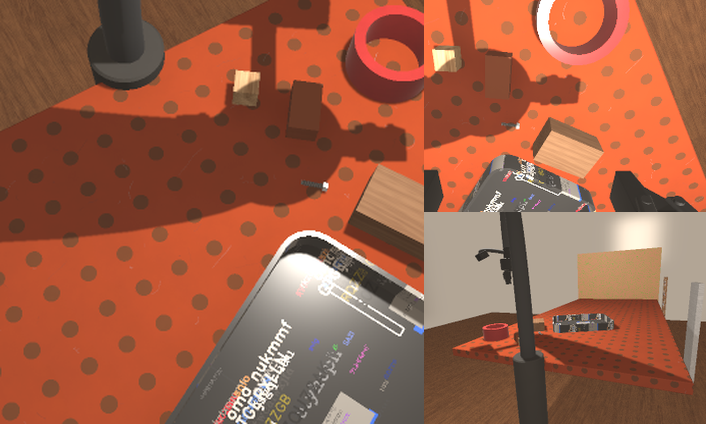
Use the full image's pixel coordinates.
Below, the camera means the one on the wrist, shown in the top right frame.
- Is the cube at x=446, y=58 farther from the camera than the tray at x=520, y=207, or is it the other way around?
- The tray
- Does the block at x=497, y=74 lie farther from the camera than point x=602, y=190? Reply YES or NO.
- NO
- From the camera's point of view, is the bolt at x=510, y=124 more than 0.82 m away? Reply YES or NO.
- NO
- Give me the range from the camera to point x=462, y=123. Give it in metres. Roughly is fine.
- 0.34 m
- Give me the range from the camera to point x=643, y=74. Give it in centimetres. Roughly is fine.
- 35 cm
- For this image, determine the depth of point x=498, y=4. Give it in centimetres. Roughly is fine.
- 27 cm
